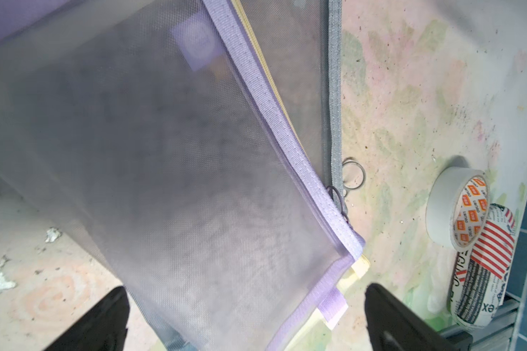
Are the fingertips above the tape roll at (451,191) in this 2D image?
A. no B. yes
A
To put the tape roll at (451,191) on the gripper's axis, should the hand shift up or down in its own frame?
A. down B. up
A
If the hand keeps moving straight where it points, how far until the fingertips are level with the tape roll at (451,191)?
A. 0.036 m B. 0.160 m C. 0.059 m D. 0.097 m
B
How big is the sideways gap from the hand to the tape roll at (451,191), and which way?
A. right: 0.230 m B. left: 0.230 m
A
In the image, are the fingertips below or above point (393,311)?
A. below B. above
B
